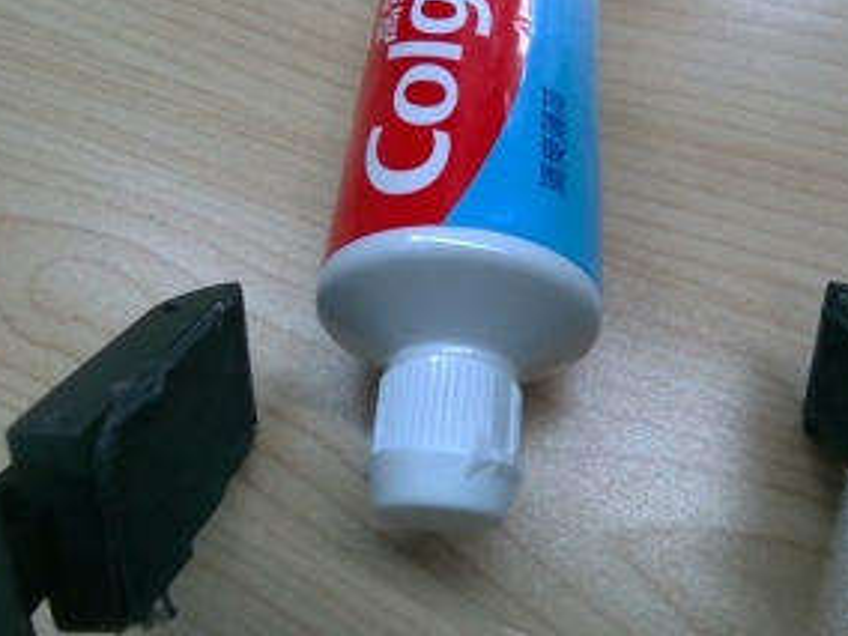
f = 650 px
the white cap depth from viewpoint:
7 cm
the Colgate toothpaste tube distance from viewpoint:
7 cm
